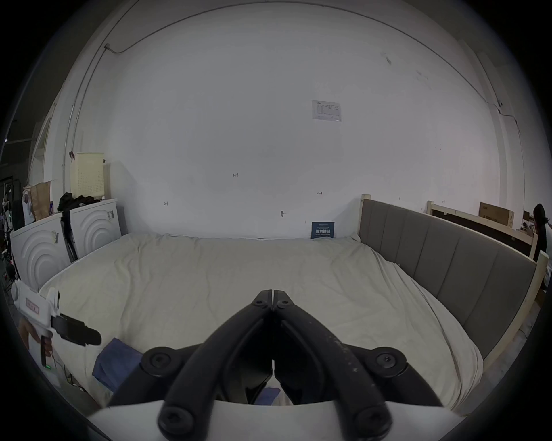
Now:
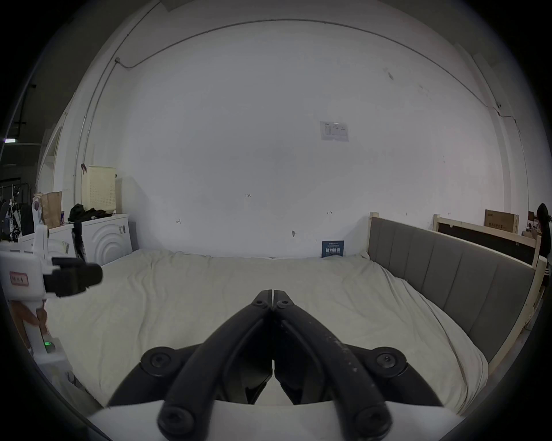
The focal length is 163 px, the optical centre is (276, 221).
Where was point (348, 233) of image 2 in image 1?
[339, 214]
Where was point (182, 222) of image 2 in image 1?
[170, 203]
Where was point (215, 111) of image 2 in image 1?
[203, 90]
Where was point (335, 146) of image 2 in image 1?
[326, 125]
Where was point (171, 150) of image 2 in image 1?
[158, 131]
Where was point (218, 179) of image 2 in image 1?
[205, 158]
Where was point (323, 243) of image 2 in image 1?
[313, 224]
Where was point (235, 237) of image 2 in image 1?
[223, 218]
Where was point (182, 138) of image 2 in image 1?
[170, 118]
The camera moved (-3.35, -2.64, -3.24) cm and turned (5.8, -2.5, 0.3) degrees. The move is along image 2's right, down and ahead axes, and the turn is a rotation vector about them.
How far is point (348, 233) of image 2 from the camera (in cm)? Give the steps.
Same point in image 1: (339, 214)
Lens distortion: too large to triangulate
Estimated depth ≈ 118.6 cm
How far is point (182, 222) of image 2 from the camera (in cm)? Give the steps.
Same point in image 1: (170, 203)
Lens distortion: too large to triangulate
Estimated depth ≈ 125.9 cm
